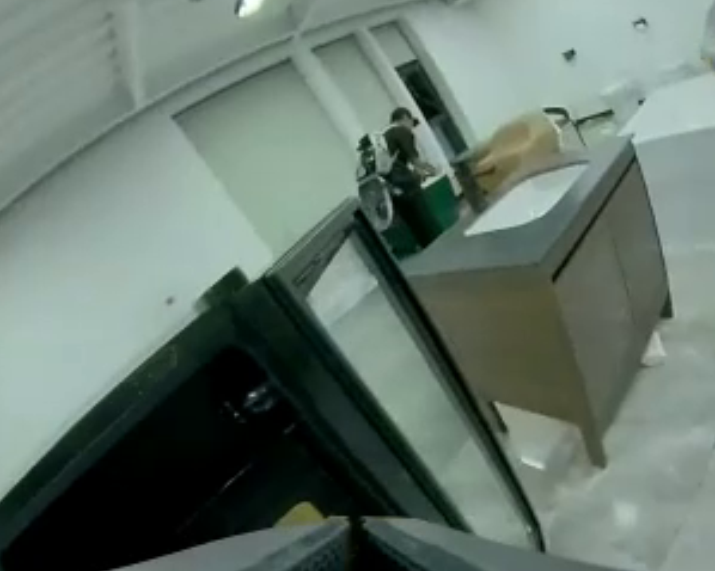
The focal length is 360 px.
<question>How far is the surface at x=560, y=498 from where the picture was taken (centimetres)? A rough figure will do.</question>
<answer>I'd say 94 centimetres.</answer>
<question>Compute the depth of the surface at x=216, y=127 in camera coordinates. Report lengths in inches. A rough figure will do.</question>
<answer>I'd say 141 inches.</answer>
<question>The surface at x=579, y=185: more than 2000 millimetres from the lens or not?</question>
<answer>No.</answer>
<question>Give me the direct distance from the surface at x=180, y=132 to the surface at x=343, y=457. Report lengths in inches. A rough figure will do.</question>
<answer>Estimated: 155 inches.</answer>
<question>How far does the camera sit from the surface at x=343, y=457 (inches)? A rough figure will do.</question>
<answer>13 inches from the camera.</answer>
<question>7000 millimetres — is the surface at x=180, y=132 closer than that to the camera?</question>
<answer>Yes.</answer>
